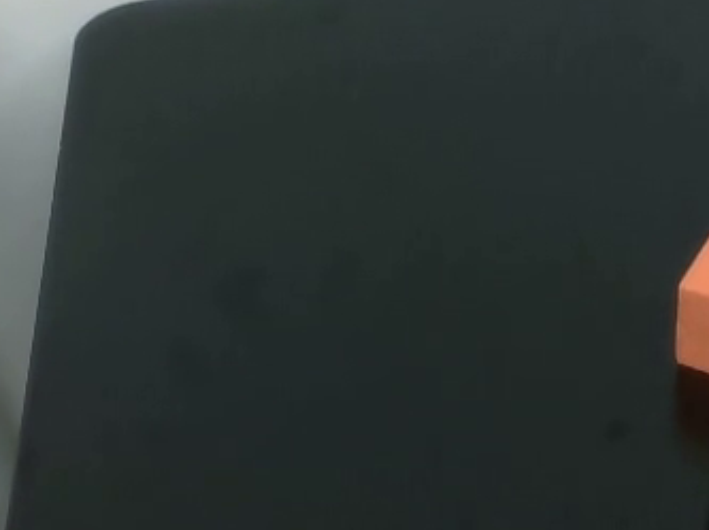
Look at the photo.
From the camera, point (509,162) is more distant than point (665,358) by 9.9 cm.
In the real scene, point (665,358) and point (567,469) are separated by 6.3 cm, point to point.
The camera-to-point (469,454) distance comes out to 45.4 cm.
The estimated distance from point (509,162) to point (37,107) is 35.1 cm.
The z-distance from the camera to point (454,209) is 55.6 cm.
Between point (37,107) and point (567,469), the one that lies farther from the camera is point (37,107).
